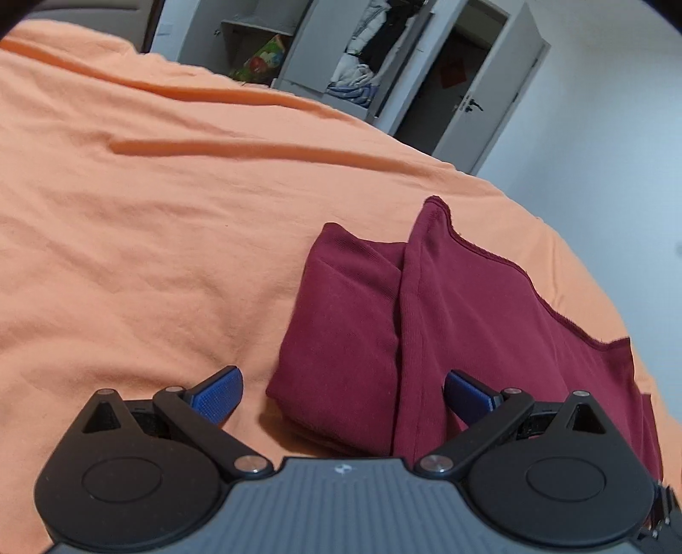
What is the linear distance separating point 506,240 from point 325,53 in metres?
2.548

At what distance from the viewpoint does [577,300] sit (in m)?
0.457

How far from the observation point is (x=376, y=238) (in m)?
0.269

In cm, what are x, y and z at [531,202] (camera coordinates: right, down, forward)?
(157.6, -78.5, 227.7)

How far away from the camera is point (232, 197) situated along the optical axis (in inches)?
8.82

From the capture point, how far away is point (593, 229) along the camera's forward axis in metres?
1.567

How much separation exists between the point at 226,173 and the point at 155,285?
0.152 metres

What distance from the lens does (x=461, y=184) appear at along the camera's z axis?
582mm

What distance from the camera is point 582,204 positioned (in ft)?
5.573

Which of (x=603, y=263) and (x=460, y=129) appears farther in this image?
(x=460, y=129)

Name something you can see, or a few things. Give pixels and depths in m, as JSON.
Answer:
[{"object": "orange bedsheet", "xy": [149, 238], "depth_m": 0.154}]

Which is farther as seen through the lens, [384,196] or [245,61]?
[245,61]

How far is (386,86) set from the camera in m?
2.266

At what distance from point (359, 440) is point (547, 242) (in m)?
0.715

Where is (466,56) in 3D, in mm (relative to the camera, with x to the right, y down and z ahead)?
(1501, -2898, 2871)

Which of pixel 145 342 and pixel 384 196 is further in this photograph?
pixel 384 196

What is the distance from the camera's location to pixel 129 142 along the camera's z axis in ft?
0.683

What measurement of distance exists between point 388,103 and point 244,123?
8.224ft
